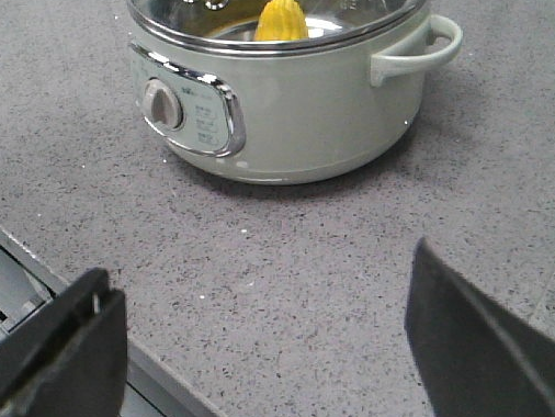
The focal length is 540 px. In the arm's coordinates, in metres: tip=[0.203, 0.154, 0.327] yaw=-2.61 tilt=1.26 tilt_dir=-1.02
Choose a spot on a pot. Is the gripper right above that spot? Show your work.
Pot: pixel (305, 106)
Where the gripper would land: below the image
Error right in the image ≈ 0.023 m
Error up in the image ≈ 0.236 m
Image right, in the arm's axes = (cos(yaw), sin(yaw)) = (cos(-2.61), sin(-2.61)) = (-0.862, -0.507)
Image up, in the arm's axes = (-sin(yaw), cos(yaw)) = (0.507, -0.862)
Move = error right * image right + error up * image up = 0.023 * (-0.862, -0.507) + 0.236 * (0.507, -0.862) = (0.100, -0.215) m
Goal = tip + move = (0.203, 0.154) + (0.100, -0.215) = (0.303, -0.061) m
Length of the move = sqrt(0.100^2 + (-0.215)^2) = 0.237 m
Lined up (within 0.02 m)? 0.237 >= 0.02, so no
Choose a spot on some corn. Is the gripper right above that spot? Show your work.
Corn: pixel (281, 22)
Where the gripper would land: below the image
Error right in the image ≈ 0.012 m
Error up in the image ≈ 0.341 m
Image right, in the arm's axes = (cos(yaw), sin(yaw)) = (cos(-2.61), sin(-2.61)) = (-0.862, -0.507)
Image up, in the arm's axes = (-sin(yaw), cos(yaw)) = (0.507, -0.862)
Move = error right * image right + error up * image up = 0.012 * (-0.862, -0.507) + 0.341 * (0.507, -0.862) = (0.163, -0.300) m
Goal = tip + move = (0.203, 0.154) + (0.163, -0.300) = (0.366, -0.146) m
Length of the move = sqrt(0.163^2 + (-0.300)^2) = 0.341 m
Lined up (within 0.02 m)? 0.341 >= 0.02, so no
